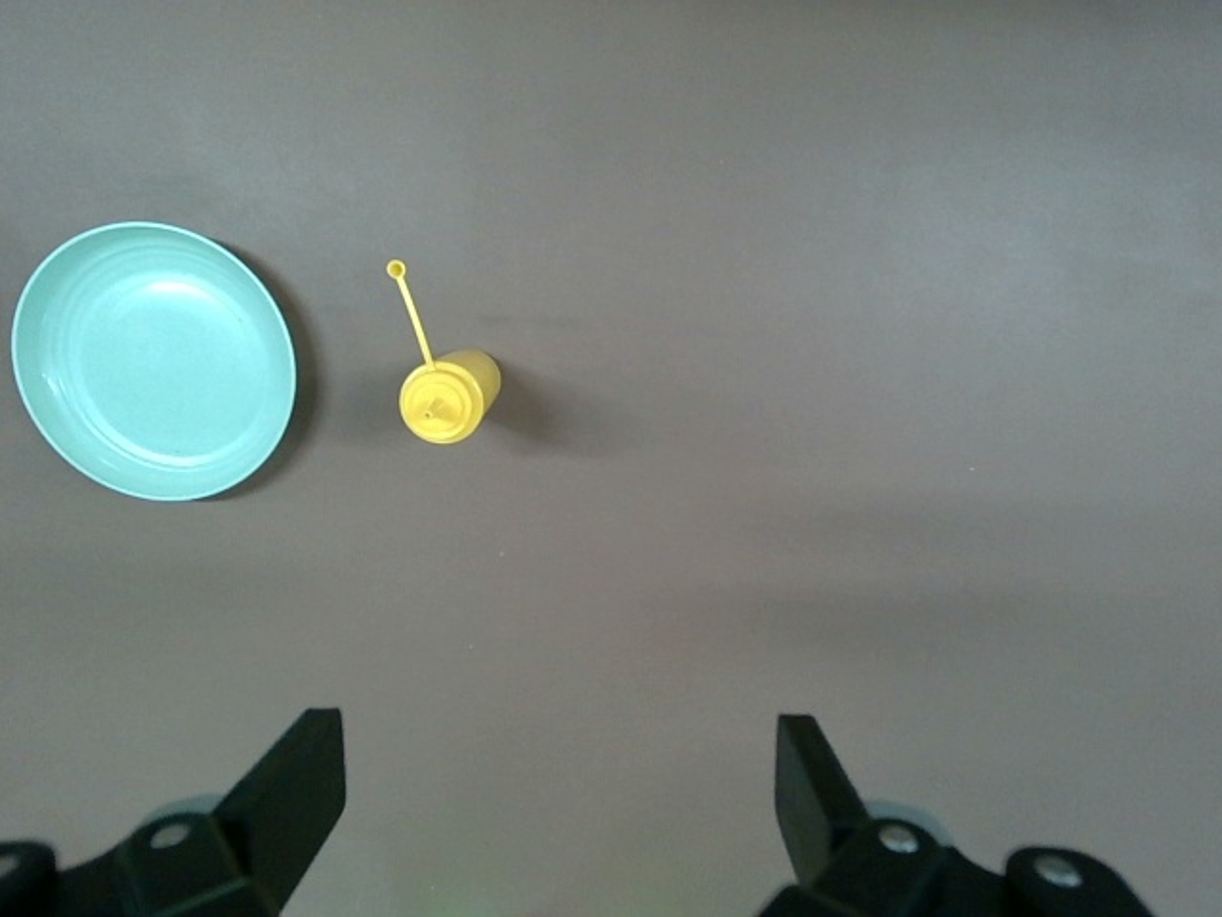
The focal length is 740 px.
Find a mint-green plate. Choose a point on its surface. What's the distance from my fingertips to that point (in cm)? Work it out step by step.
Where the fingertips would meet: at (566, 730), depth ≈ 16.4 cm
Mint-green plate: at (155, 367), depth ≈ 54.7 cm
Ahead = object depth − fingertip depth = 54.7 − 16.4 = 38.3 cm
Right of the fingertips ≈ -33.2 cm
Down from the fingertips ≈ -12.9 cm
Total distance = √(ahead² + right² + down²) = √(38.3² + (-33.2)² + (-12.9)²) = 52.3 cm
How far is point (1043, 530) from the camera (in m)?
0.597
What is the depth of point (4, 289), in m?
0.537
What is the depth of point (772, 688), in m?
0.617
